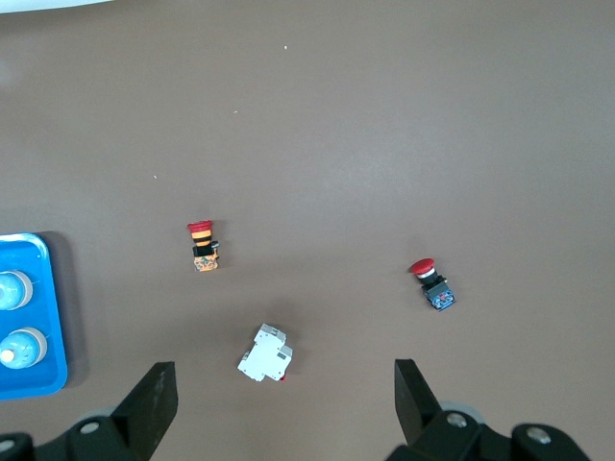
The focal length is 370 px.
**Question:** To separate the red-and-orange pushbutton from the gripper, is it good advice to move the red-and-orange pushbutton toward the camera image's right?
A: yes
B: no
**Answer:** B

**Question:** If detections are sorted by top-left-origin y in descending order, which comes first, the red-and-orange pushbutton or the white circuit breaker?
A: the white circuit breaker
B: the red-and-orange pushbutton
**Answer:** A

